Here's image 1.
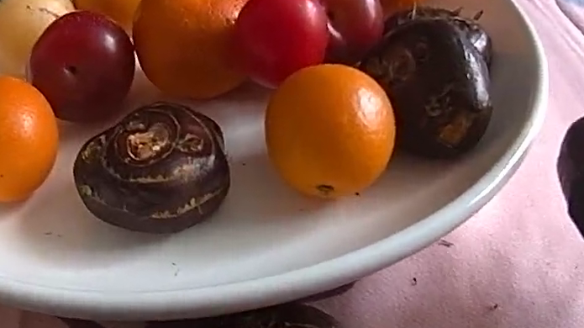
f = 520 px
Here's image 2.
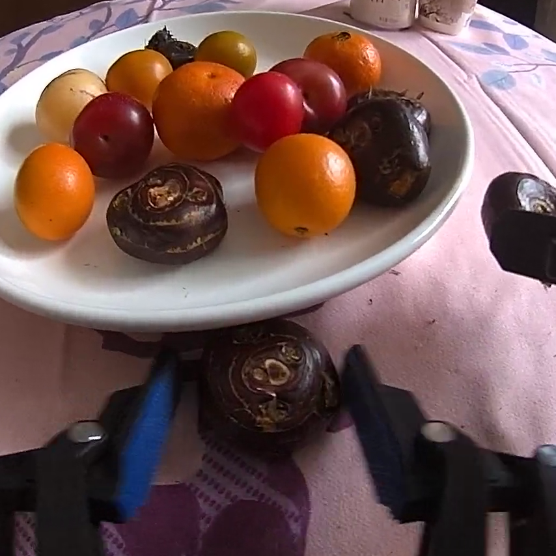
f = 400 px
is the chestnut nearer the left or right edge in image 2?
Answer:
Left
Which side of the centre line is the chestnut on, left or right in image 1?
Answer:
Left
